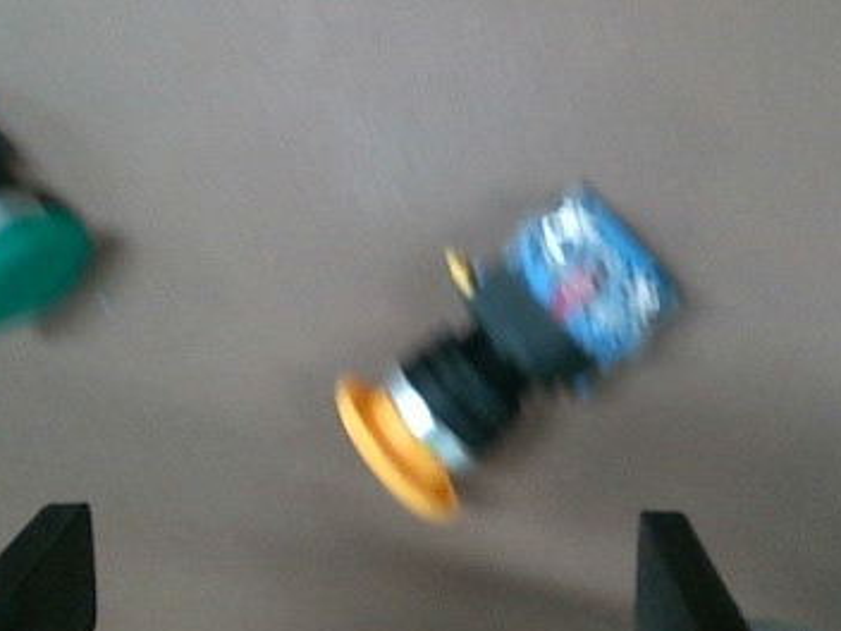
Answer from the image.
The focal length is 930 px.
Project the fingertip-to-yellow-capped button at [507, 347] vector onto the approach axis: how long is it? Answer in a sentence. Along the tool axis, the yellow-capped button at [507, 347] sits beyond the tool tip by 1.7 in.
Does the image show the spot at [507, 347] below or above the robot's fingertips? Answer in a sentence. In the image, the spot at [507, 347] is above the robot's fingertips.
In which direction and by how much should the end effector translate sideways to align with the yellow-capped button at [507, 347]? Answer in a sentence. The lateral move that lines the hand up with the yellow-capped button at [507, 347] is 1.1 in to the right.
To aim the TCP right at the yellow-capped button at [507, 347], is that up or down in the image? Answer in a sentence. As shown by the wrist cam, the gripper reaches the yellow-capped button at [507, 347] in aim by moving up.
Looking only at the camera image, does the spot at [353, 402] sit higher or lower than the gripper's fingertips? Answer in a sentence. The spot at [353, 402] is higher in the camera image.
